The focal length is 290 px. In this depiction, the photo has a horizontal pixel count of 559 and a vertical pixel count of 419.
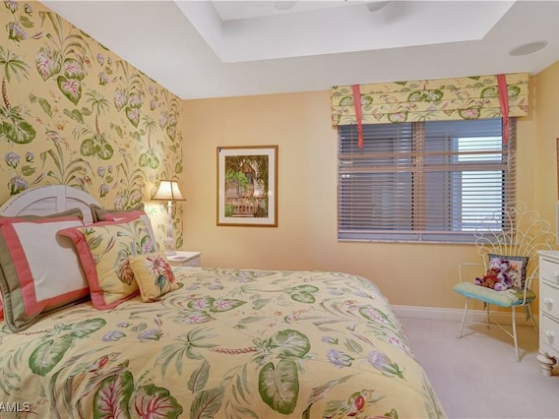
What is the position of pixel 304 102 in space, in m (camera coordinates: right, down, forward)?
(0.28, -1.21, 3.27)

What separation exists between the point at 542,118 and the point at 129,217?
3767 mm

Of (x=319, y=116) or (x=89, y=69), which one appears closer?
(x=89, y=69)

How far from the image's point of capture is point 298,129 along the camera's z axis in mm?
3283

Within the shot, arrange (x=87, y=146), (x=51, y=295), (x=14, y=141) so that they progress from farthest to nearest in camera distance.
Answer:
(x=87, y=146) > (x=14, y=141) > (x=51, y=295)

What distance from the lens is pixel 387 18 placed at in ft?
7.78

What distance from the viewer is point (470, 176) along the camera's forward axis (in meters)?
3.02

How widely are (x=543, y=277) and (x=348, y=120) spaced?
213 cm

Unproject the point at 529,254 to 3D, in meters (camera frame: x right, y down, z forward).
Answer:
(2.48, 0.44, 2.87)

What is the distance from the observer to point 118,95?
97.6 inches

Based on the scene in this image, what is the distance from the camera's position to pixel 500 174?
117 inches

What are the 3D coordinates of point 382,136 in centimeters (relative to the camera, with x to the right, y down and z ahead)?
(114, -81, 321)

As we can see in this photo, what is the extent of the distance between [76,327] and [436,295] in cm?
314

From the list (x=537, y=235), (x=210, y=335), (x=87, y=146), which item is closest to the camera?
(x=210, y=335)

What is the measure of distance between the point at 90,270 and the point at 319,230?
7.49ft

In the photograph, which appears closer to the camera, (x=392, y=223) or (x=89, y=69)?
(x=89, y=69)

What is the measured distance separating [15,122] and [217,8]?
5.80 ft

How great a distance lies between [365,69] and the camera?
9.00 feet

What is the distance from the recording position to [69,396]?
0.96m

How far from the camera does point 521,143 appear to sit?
2899 mm

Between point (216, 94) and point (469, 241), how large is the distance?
3.22 meters

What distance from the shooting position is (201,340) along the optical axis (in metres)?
1.10

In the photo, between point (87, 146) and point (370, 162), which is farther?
point (370, 162)
